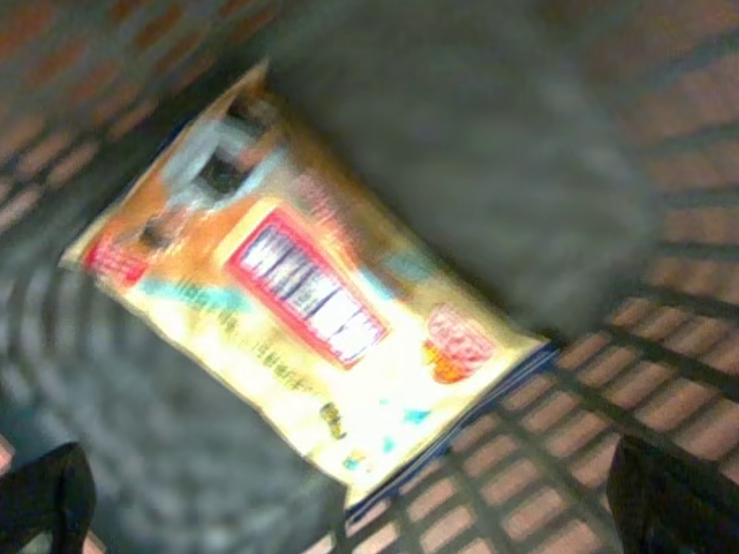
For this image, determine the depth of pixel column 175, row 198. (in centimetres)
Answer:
Maybe 25.1 centimetres.
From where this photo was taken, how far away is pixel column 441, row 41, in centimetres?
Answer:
Its depth is about 28.3 centimetres.
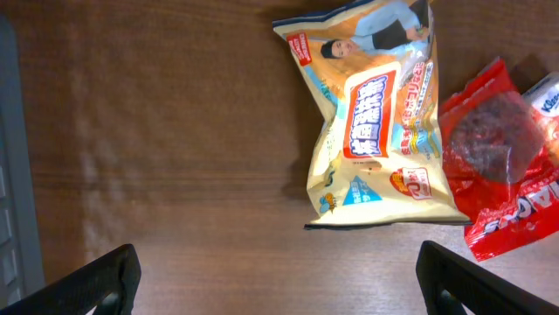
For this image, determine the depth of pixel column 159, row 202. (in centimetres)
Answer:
Maybe 28.6 centimetres.
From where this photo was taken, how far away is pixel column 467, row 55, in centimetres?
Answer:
Its depth is about 27.3 centimetres.
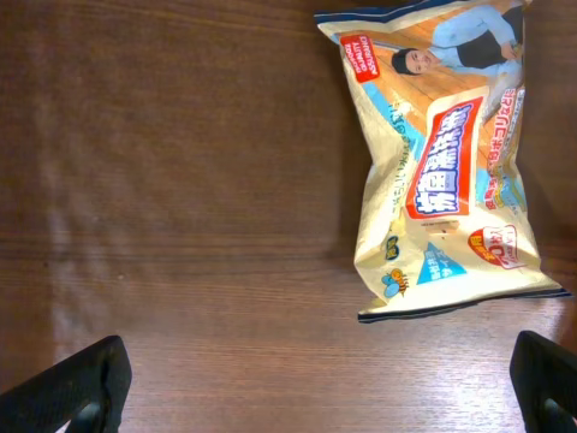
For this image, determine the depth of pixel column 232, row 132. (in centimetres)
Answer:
Maybe 27.2 centimetres.
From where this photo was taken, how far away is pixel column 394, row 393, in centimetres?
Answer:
Its depth is about 31.1 centimetres.
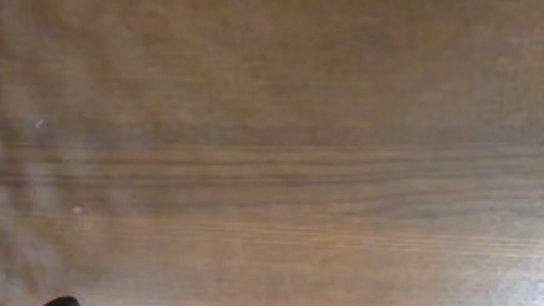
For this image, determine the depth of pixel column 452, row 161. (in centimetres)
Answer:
Maybe 27.8 centimetres.
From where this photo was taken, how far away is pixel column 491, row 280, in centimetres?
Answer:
Its depth is about 29.3 centimetres.
